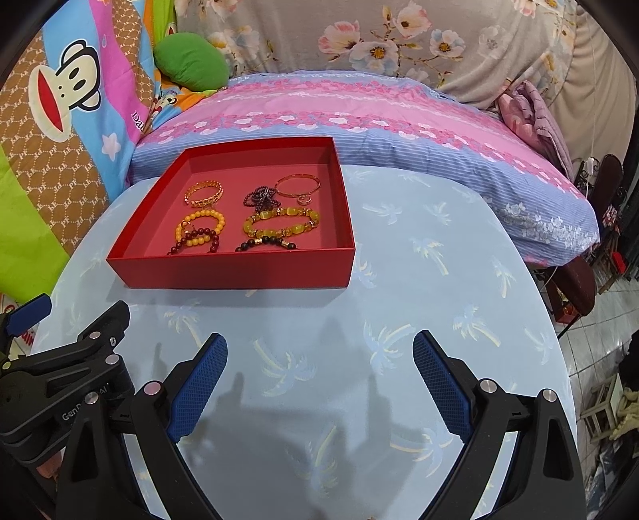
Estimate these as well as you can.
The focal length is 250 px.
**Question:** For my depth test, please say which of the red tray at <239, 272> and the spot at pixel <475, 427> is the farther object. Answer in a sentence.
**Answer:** The red tray at <239, 272> is the farther one.

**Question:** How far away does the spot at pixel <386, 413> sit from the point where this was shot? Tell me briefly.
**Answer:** About 153 mm.

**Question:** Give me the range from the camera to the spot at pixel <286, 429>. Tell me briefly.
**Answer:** 146 mm from the camera.

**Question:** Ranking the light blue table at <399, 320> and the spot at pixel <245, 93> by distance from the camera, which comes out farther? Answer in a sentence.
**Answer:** The spot at pixel <245, 93> is further.

